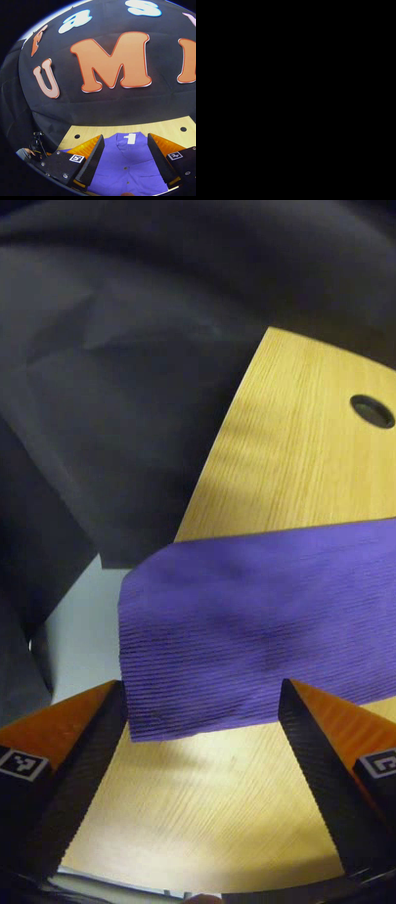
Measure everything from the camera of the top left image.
Input: The table at [165, 126] is how far from the camera?
Output: around 47.2 centimeters
Input: What is the distance between the camera and the spot at pixel [119, 89]?
Output: around 42.7 centimeters
Input: Along the viewing direction, how far away is the spot at pixel [176, 100]?
Output: around 37.2 centimeters
Input: Depth estimate for the spot at pixel [124, 135], please.
Output: around 53.7 centimeters
Input: From where this photo was taken, how far away is the spot at pixel [91, 128]?
Output: around 72.4 centimeters
